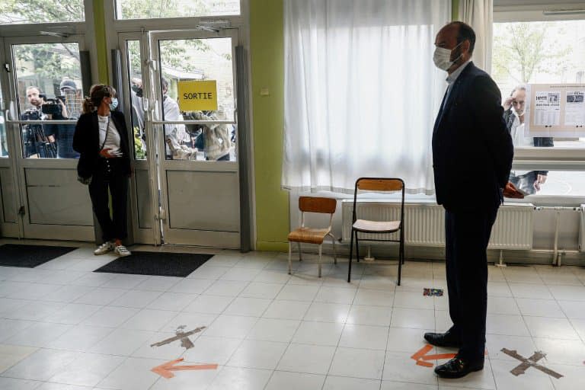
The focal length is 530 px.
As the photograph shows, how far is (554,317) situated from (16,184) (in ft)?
17.7

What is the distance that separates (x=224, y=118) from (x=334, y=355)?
112 inches

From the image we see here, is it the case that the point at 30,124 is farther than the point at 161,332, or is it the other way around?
the point at 30,124

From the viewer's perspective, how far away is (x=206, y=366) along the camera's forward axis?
2.97m

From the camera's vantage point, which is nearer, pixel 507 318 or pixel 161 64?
pixel 507 318

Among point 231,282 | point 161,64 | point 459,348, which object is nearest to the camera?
point 459,348

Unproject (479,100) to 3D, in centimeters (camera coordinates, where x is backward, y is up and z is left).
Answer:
(-262, 46, -92)

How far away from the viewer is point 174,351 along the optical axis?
10.3 feet

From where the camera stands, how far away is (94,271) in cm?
475

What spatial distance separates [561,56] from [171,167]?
374 cm

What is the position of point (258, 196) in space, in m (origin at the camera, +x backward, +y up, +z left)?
(-5.20, -0.02, 0.33)

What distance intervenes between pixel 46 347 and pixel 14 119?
10.9ft

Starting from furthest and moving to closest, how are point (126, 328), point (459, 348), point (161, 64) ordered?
point (161, 64)
point (126, 328)
point (459, 348)

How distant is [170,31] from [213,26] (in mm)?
495

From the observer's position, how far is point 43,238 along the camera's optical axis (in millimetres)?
5848

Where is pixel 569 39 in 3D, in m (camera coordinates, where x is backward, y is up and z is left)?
(-4.47, 1.31, -2.34)

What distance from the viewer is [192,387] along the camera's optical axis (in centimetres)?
275

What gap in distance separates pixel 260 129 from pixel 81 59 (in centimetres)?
198

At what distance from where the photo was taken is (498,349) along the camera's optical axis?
3.10 m

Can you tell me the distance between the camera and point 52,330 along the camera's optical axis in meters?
3.50

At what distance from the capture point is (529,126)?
15.2 feet

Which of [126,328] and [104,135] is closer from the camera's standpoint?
[126,328]

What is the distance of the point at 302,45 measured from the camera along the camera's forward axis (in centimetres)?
466
